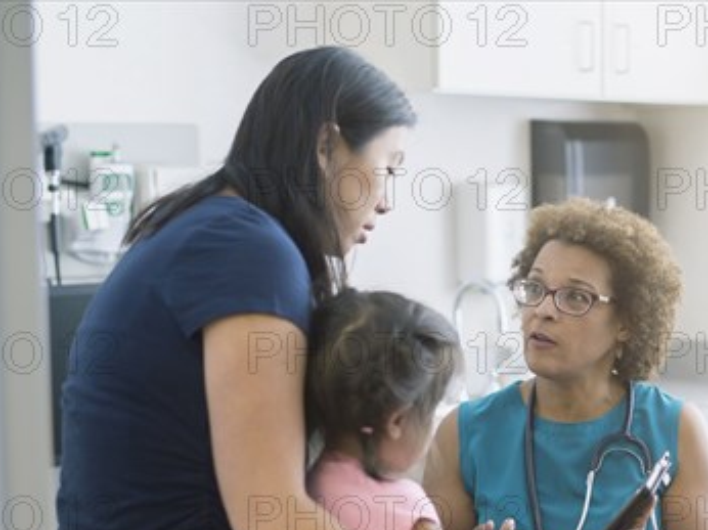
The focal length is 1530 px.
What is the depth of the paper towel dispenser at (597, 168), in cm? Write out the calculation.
Endpoints: (529, 168), (651, 168)
Actual size ≈ 29.8 cm
Size in the image = 651 − 529 = 122 px
Distance = focal length × actual size / size in the image = 1530 × 29.8 / 122 = 373.7 cm
